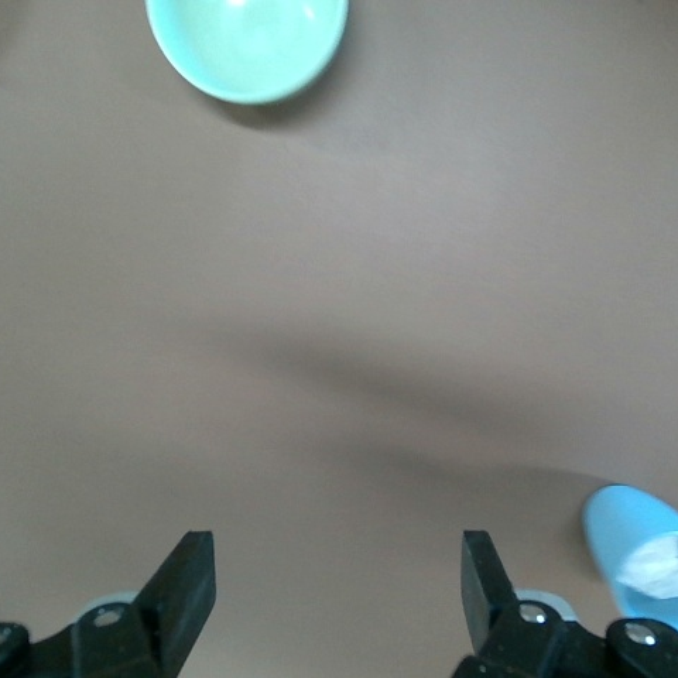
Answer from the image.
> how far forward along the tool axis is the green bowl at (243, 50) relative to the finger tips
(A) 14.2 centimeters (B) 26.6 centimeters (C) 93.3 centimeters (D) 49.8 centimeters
B
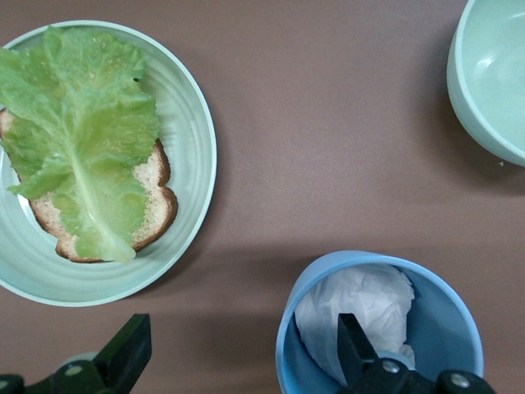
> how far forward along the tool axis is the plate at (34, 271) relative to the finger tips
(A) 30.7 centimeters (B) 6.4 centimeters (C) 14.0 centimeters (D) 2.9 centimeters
B
